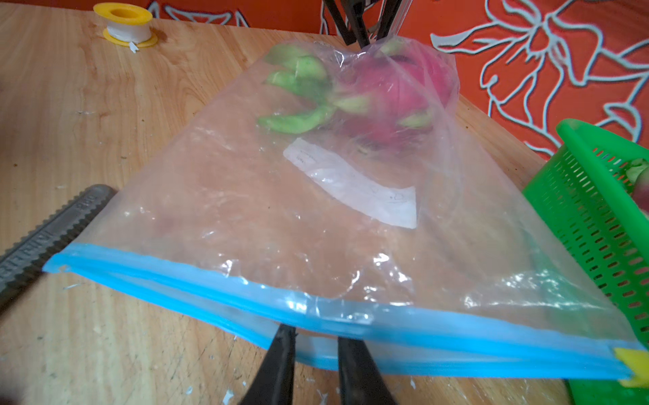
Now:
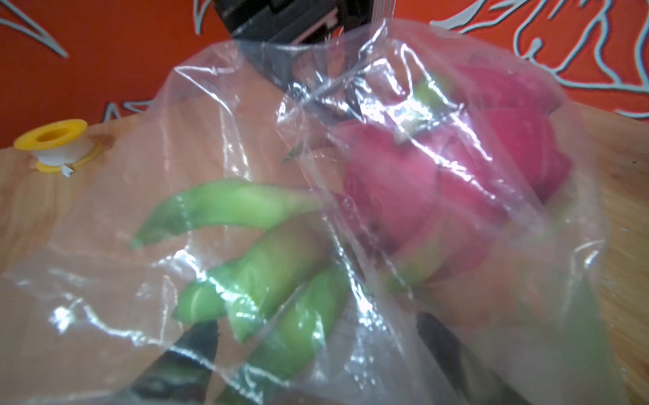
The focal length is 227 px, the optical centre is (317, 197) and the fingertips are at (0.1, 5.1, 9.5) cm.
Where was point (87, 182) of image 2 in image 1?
[152, 62]
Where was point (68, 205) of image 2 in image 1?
[141, 73]
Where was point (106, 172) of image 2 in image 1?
[167, 61]
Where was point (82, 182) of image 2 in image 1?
[149, 61]
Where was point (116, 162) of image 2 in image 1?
[174, 56]
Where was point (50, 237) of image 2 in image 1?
[135, 92]
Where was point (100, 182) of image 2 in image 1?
[164, 66]
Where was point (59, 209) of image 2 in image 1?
[135, 74]
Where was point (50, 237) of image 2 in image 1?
[135, 91]
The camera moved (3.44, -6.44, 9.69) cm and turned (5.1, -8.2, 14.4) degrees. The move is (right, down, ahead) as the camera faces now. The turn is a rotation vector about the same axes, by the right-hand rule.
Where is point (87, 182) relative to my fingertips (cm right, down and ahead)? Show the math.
Match in image 1: (152, 62)
Lens distortion: small
With the camera's turn undone = (152, 62) rotated by (-5.1, 8.2, -14.4) degrees = (180, 134)
Shift in x = 180 - 87 = 93 px
Pixels from centre = 180 - 317 = -137 px
Depth = (focal length * move right - pixels from centre * move ahead) / shift = (227 * 3.44 - (-137) * 9.69) / 93 = (780.88 - (-1327.53)) / 93 = 2108.41 / 93 = 22.7 cm
Right of the camera = (x - centre x) * depth / focal length = (87 - 317) * 22.7 / 227 = -23.0 cm
Down from the camera = (y - centre y) * depth / focal length = (182 - 197) * 22.7 / 227 = -1.5 cm
From the fingertips = (right, down, depth) - fingertips = (-23.0, -1.5, 22.7) - (0.1, 5.1, 9.5) = (-23.1, -6.6, 13.2) cm
Between the fingers? no
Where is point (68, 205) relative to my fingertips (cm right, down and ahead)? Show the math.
Match in image 1: (141, 73)
Lens distortion: small
With the camera's turn undone = (141, 73) rotated by (-5.1, 8.2, -14.4) degrees = (174, 145)
Shift in x = 174 - 68 = 106 px
Pixels from centre = 174 - 317 = -143 px
Depth = (focal length * move right - pixels from centre * move ahead) / shift = (227 * 3.44 - (-143) * 9.69) / 106 = (780.88 - (-1385.67)) / 106 = 2166.55 / 106 = 20.4 cm
Right of the camera = (x - centre x) * depth / focal length = (68 - 317) * 20.4 / 227 = -22.4 cm
Down from the camera = (y - centre y) * depth / focal length = (205 - 197) * 20.4 / 227 = 0.7 cm
From the fingertips = (right, down, depth) - fingertips = (-22.4, 0.7, 20.4) - (0.1, 5.1, 9.5) = (-22.5, -4.4, 10.9) cm
Between the fingers? no
